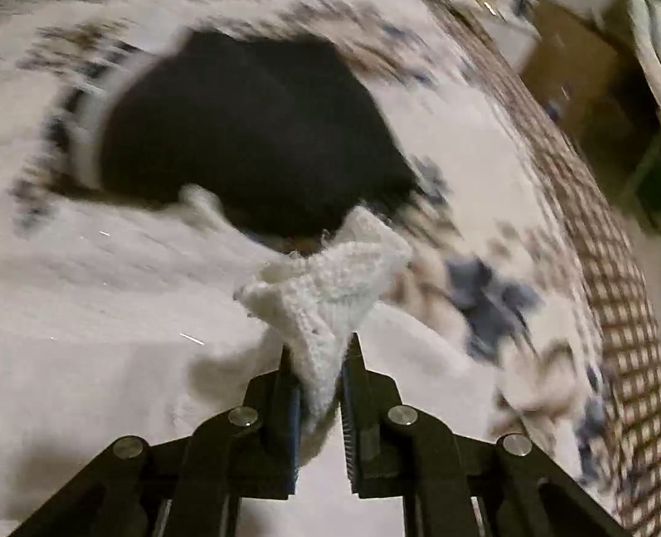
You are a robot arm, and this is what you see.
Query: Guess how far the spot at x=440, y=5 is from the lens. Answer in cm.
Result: I'd estimate 82.3 cm.
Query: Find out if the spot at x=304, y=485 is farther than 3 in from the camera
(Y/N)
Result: Y.
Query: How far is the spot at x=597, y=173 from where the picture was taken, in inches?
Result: The camera is 57.9 in from the spot at x=597, y=173.
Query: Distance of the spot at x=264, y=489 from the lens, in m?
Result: It's 0.064 m away.
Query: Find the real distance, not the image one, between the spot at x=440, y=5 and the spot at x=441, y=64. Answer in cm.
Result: It's about 46.5 cm.
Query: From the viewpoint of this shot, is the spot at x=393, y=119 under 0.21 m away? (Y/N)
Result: N.
